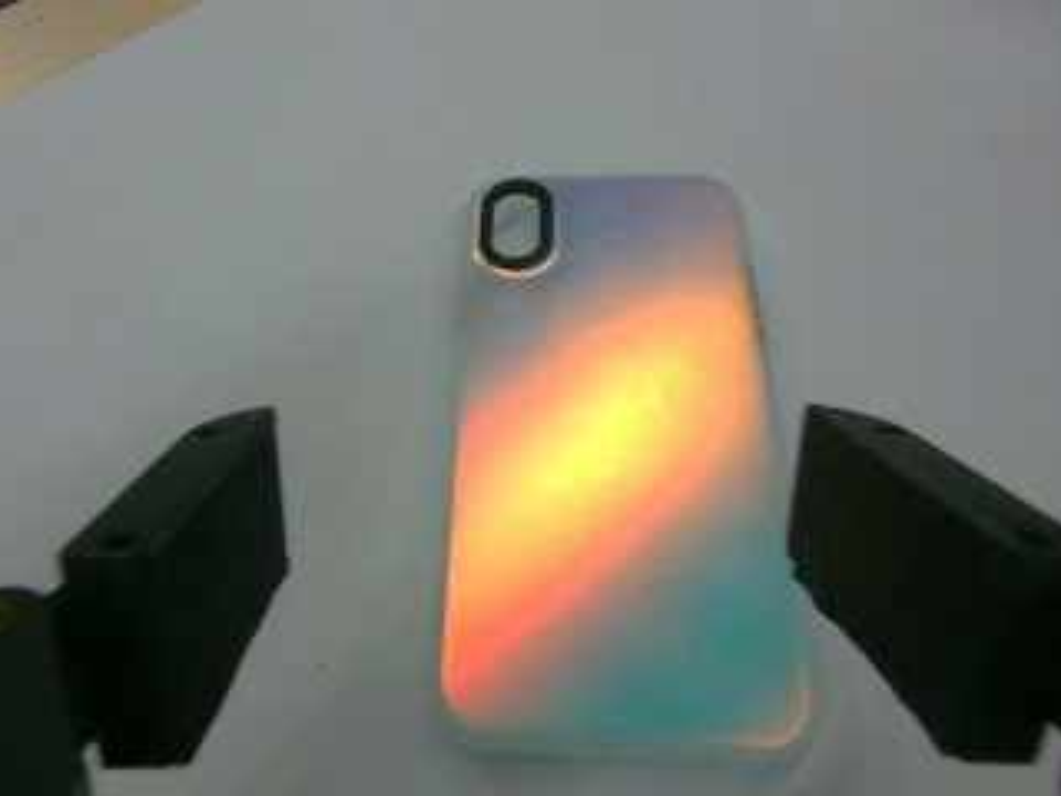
**How far into the scene is the phone seen at (624, 631), counting from the camera? Answer in a sentence.**
From the look of it, the phone seen at (624, 631) is 14.8 cm from the camera.

**Looking at the phone seen at (624, 631), how wide is it? Answer in a sentence.**
From the image, the width of the phone seen at (624, 631) is estimated at 7.4 cm.

